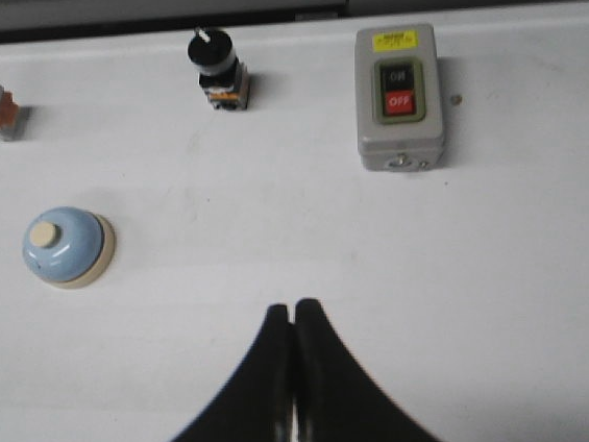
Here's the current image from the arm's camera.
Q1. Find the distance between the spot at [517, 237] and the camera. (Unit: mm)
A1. I'd estimate 358 millimetres.

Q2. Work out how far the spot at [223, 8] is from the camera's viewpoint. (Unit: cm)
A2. The camera is 45.8 centimetres from the spot at [223, 8].

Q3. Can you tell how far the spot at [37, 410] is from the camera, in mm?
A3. Roughly 366 millimetres from the viewpoint.

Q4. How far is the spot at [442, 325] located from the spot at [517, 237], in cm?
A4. The distance is about 8.2 centimetres.

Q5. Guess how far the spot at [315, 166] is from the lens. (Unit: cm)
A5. It's roughly 40.2 centimetres from the lens.

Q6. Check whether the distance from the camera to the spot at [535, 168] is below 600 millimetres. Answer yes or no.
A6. Yes.

